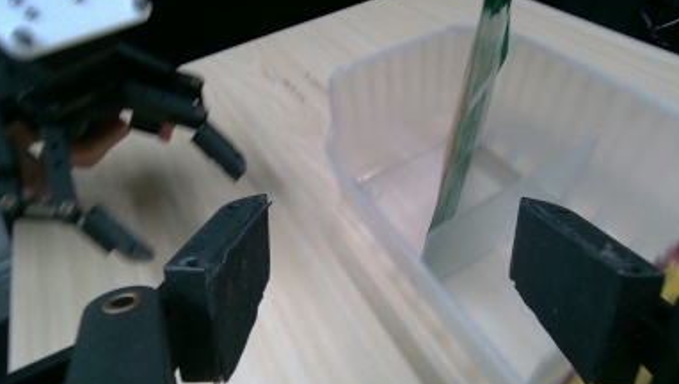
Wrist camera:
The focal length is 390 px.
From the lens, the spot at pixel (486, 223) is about 8.5 in away.
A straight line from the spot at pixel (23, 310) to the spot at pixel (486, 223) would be 11.8 in long.
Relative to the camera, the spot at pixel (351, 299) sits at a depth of 9.3 in.
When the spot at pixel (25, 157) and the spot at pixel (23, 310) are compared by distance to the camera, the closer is the spot at pixel (25, 157).
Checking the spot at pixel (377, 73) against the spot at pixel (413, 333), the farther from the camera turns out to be the spot at pixel (377, 73).
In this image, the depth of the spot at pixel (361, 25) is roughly 18.9 in.
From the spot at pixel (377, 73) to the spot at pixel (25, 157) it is 8.0 in.
